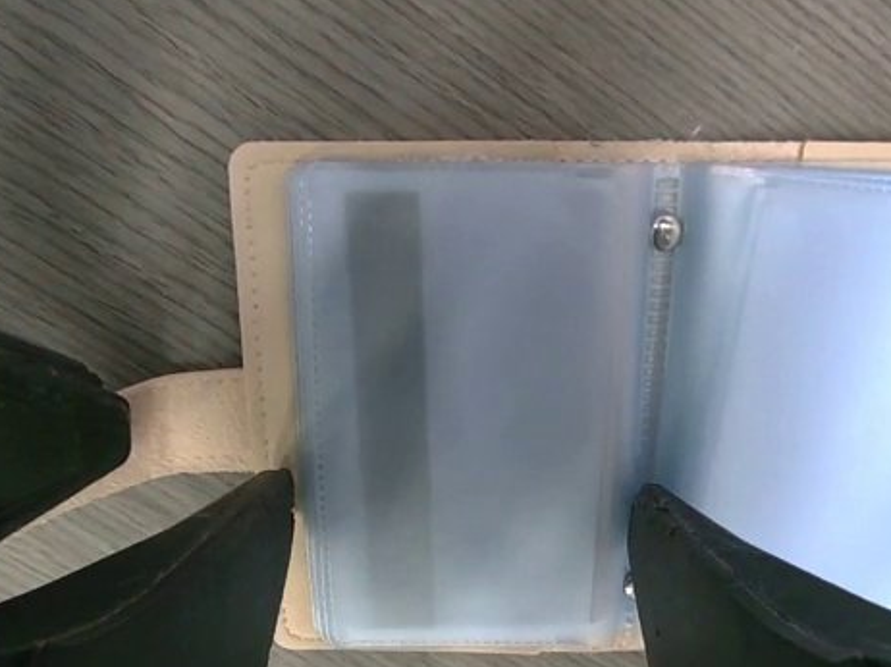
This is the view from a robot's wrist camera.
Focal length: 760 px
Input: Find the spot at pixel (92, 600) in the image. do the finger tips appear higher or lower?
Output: higher
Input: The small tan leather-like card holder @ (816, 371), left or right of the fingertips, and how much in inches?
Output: right: 2.6 inches
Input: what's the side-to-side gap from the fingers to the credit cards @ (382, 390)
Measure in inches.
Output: left: 0.5 inches
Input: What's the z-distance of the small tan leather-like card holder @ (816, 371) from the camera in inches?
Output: 5.5 inches
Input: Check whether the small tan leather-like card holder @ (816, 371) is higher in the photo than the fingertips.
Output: yes
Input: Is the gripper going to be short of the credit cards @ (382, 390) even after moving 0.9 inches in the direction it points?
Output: no
